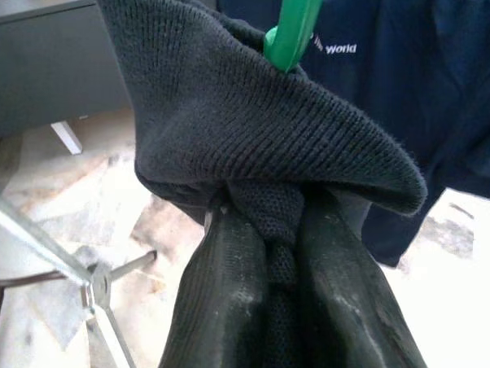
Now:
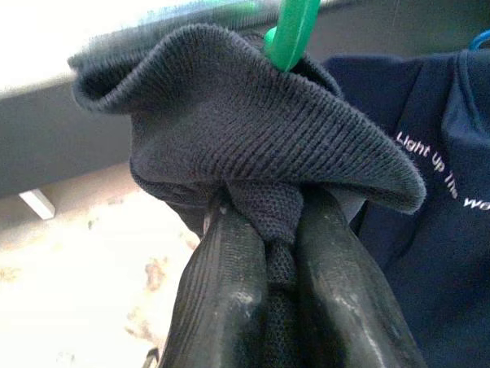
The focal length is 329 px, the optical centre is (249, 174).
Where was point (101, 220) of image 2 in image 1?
[119, 156]
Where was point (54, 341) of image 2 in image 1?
[76, 240]
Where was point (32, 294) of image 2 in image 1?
[61, 207]
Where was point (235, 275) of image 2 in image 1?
on the gripper
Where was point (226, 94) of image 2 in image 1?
moved
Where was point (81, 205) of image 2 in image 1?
[104, 145]
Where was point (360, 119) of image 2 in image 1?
on the gripper
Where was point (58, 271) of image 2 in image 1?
[82, 192]
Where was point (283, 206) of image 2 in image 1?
moved
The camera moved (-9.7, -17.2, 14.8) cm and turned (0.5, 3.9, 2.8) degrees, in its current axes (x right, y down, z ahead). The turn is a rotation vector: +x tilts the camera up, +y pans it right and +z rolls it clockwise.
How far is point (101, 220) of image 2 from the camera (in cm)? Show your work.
Match in image 1: (119, 156)
Lens distortion: small
Corrected for the turn = (119, 156) rotated by (-0.5, -3.9, -2.8) degrees = (92, 165)
Parallax in y = 165 - 220 = -55 px
Pixels from centre = 165 - 174 = -9 px
Depth = (focal length × move down - pixels from centre × move ahead) / parallax = (329 × (-17.2) - (-9) × 14.8) / (-55) = (-5658.8 - (-133.2)) / (-55) = -5525.6 / (-55) = 100.5 cm
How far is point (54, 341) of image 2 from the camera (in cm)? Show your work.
Match in image 1: (76, 240)
Lens distortion: small
Corrected for the turn = (76, 240) rotated by (-0.5, -3.9, -2.8) degrees = (50, 255)
Parallax in y = 255 - 341 = -86 px
Pixels from centre = 255 - 174 = 81 px
Depth = (focal length × move down - pixels from centre × move ahead) / parallax = (329 × (-17.2) - 81 × 14.8) / (-86) = (-5658.8 - 1198.8) / (-86) = -6857.6 / (-86) = 79.7 cm
